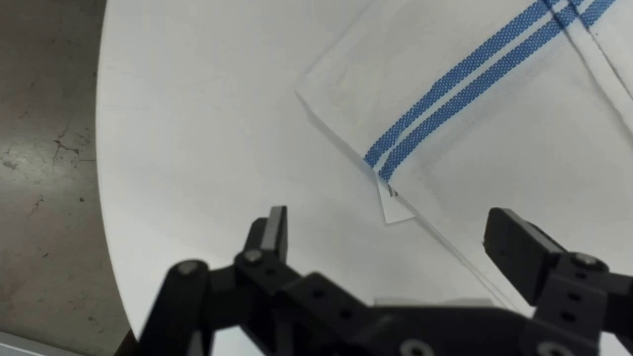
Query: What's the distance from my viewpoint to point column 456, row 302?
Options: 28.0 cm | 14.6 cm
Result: 28.0 cm
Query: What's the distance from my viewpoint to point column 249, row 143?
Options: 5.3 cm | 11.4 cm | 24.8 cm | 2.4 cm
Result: 24.8 cm
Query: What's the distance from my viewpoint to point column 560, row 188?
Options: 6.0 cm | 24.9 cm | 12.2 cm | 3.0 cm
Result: 24.9 cm
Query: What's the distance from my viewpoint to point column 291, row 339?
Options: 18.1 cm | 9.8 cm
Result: 9.8 cm
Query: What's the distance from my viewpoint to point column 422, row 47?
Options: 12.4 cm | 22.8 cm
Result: 22.8 cm
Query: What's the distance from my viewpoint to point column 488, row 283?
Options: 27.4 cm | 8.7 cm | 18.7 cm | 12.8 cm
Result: 27.4 cm
